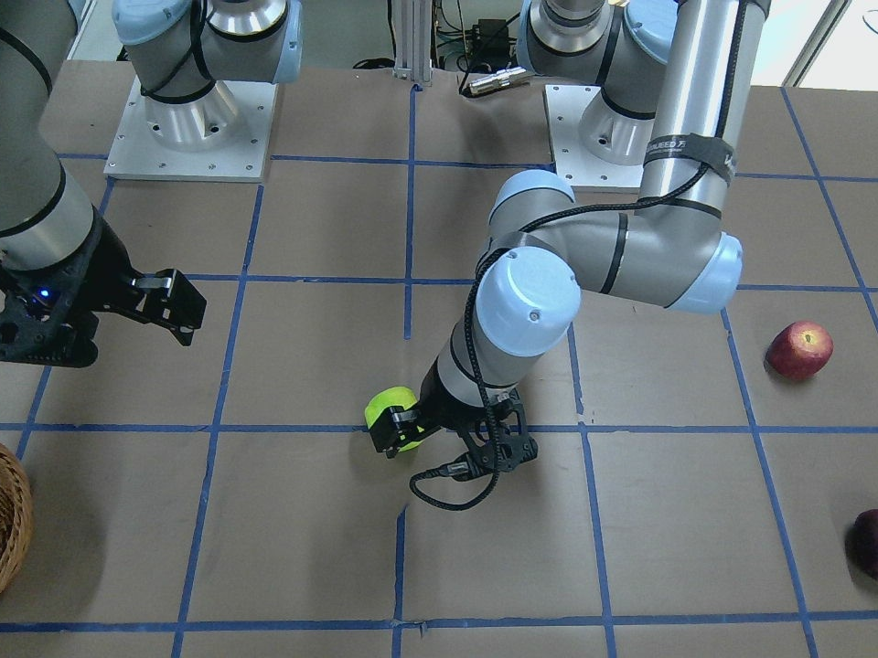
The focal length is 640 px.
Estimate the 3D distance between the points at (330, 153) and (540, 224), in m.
0.657
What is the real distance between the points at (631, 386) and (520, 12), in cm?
57.8
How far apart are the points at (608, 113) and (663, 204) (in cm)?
56.1
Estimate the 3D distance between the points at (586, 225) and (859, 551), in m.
0.575
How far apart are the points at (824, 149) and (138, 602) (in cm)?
129.1
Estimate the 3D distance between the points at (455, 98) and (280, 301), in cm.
51.3
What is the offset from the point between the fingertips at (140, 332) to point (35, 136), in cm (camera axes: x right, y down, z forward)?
4.6, -11.7, -22.1
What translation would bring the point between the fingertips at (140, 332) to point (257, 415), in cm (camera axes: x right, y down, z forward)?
3.3, 11.1, 25.1
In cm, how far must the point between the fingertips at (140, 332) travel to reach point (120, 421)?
29.5
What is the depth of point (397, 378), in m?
0.888
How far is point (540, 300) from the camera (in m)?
0.475
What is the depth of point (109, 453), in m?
0.819
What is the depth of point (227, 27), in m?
0.871
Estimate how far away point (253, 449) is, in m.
0.831
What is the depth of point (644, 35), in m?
0.921
